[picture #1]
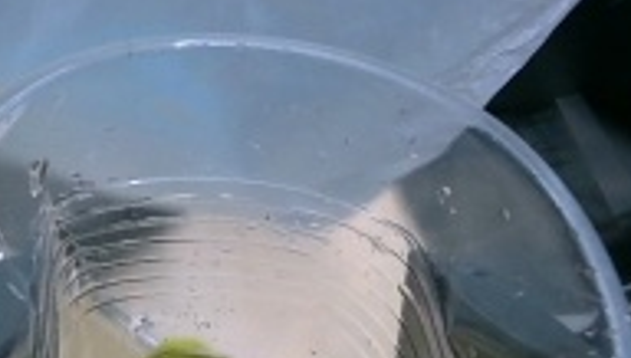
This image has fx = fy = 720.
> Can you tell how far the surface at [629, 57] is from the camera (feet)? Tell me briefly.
Approximately 7.1 ft.
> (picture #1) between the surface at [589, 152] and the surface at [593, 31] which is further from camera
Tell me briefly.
The surface at [589, 152] is more distant.
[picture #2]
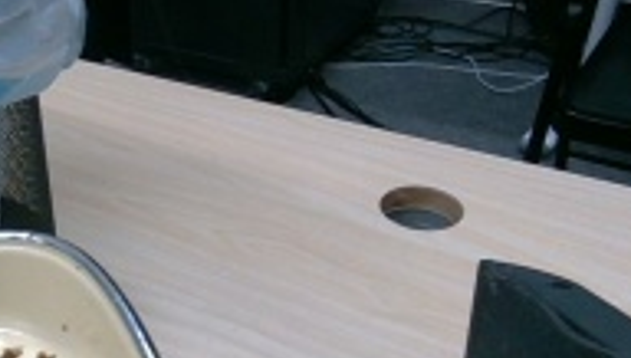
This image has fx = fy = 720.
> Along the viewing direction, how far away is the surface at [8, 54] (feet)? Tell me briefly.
About 0.7 ft from the camera.
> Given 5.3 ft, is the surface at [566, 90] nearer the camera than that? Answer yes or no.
Yes
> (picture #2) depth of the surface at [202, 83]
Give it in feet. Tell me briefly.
Somewhere near 6.3 ft.
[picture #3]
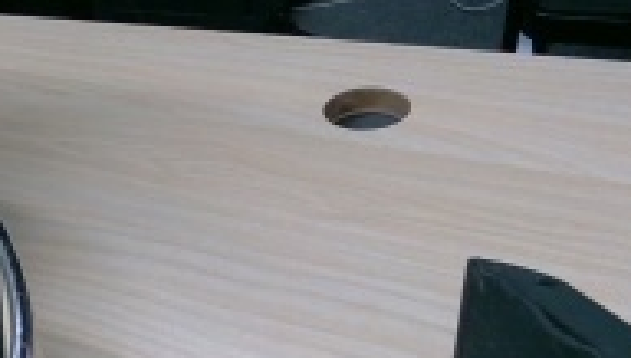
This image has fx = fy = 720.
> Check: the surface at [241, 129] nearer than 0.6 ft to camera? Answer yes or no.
No
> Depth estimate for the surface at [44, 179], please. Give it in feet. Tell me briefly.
Roughly 1.3 ft.
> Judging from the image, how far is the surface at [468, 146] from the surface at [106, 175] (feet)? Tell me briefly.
About 0.6 ft, straight-line.
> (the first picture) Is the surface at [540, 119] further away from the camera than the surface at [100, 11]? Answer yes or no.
Yes
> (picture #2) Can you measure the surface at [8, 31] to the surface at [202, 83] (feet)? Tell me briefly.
Approximately 5.7 ft.
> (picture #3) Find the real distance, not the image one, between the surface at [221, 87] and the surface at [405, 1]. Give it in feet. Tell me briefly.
Looks like 5.5 ft.
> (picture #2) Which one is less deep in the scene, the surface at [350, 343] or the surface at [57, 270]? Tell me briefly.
The nearer one is the surface at [57, 270].
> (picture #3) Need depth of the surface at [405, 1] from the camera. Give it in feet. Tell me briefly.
Looks like 6.9 ft.
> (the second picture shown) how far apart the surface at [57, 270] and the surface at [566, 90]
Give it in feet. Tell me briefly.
Just about 3.4 ft.
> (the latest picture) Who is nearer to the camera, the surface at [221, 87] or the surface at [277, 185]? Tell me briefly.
The surface at [277, 185] is nearer the lens.
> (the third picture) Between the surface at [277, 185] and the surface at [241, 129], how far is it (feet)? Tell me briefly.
Close to 0.2 ft.
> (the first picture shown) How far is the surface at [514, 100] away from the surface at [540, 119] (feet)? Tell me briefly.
Estimated: 0.8 ft.
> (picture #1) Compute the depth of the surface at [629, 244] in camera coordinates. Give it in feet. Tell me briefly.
About 7.2 ft from the camera.
